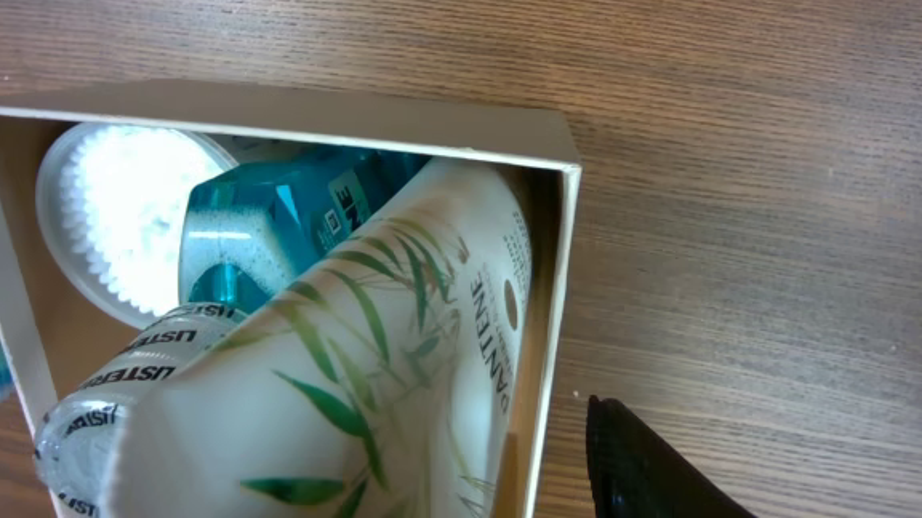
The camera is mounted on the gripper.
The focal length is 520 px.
- required lateral move for the teal bottle: left
- forward distance from the gripper tips along the approach axis to the teal bottle (metres): 0.053
- hand-cam up/down offset from the tool axis to the teal bottle (metres): 0.019 up
